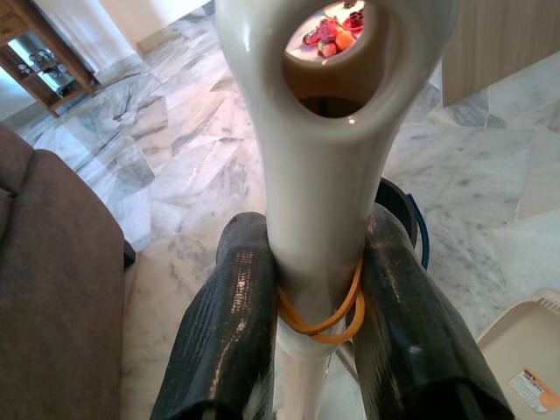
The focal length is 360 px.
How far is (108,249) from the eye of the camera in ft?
3.242

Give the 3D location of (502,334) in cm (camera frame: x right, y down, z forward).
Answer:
(43.1, 24.8, 69.8)

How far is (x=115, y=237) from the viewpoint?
42.08 inches

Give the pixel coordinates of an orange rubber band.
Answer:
(316, 329)

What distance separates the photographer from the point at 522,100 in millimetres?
1021

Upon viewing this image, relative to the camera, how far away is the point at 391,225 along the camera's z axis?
8.0 centimetres

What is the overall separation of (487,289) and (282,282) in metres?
0.828

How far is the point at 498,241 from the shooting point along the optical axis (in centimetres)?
81.8

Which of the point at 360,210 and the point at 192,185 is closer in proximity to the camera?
the point at 360,210

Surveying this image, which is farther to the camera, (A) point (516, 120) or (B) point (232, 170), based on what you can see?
(B) point (232, 170)

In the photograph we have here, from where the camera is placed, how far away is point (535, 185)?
0.863 m

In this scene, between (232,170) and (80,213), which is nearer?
(80,213)

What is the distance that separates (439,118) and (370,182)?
3.809 feet

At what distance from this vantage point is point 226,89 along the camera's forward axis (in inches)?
67.12

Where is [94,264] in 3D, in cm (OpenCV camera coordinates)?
(-48.0, 14.2, 90.2)

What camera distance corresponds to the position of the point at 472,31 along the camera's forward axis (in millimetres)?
957

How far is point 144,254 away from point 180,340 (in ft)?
4.051

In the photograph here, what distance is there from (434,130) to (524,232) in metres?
0.402
